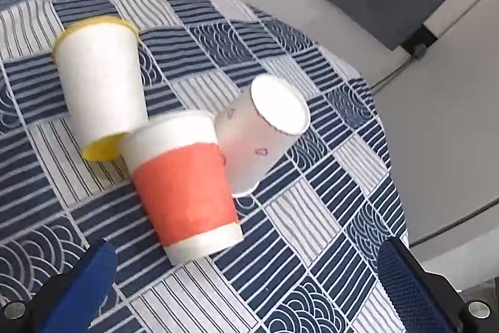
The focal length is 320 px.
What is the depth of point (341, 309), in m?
0.275
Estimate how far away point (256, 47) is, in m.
0.426
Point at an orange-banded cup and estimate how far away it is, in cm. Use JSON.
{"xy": [174, 158], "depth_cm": 19.5}
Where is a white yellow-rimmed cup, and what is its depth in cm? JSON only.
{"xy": [95, 55], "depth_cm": 20.2}
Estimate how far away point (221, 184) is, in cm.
20.7
